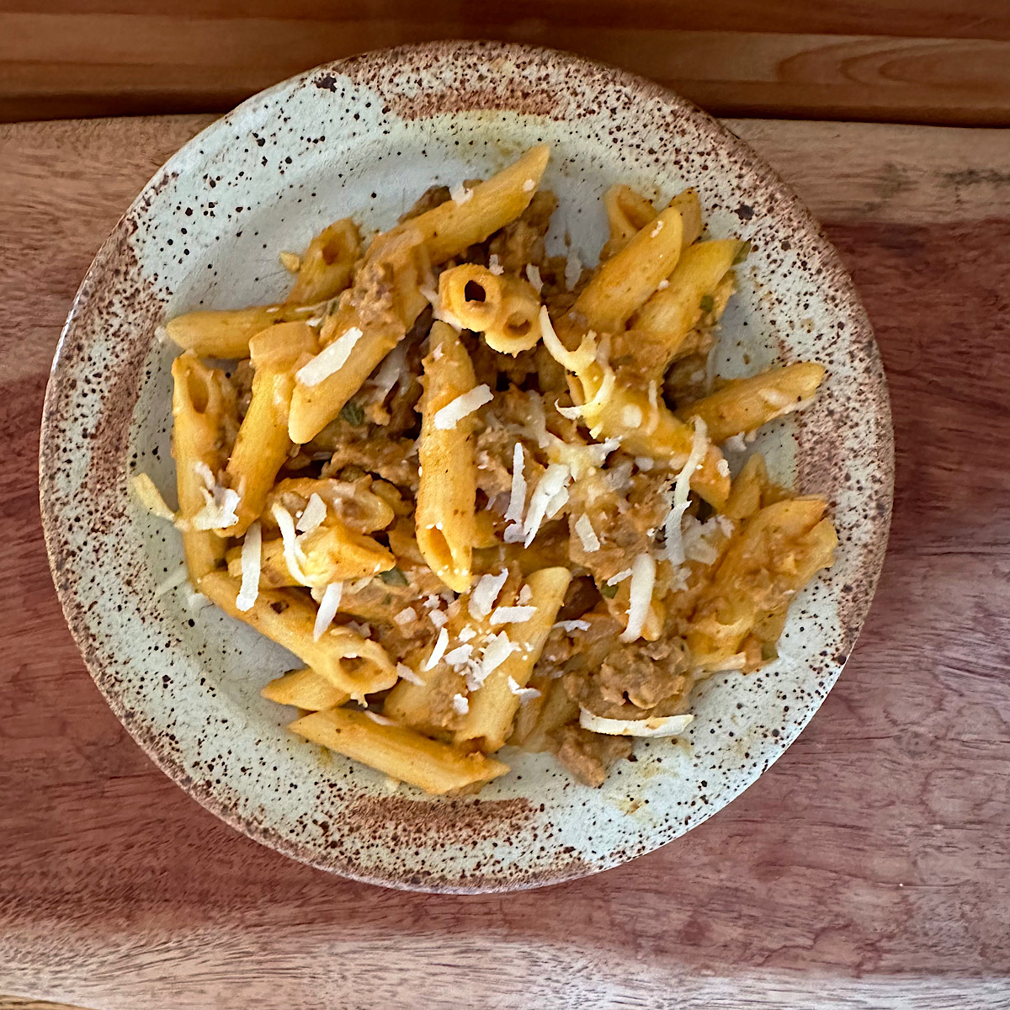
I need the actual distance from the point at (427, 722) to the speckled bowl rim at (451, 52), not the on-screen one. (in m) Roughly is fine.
Approx. 0.17 meters

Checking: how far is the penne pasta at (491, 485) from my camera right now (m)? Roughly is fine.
Approx. 0.30 meters

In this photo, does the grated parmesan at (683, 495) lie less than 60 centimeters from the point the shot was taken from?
Yes

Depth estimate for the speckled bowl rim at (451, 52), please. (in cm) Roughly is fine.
Approx. 30 centimeters

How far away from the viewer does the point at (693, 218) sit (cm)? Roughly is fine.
Approx. 31 centimeters

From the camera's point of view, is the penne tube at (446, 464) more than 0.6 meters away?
No

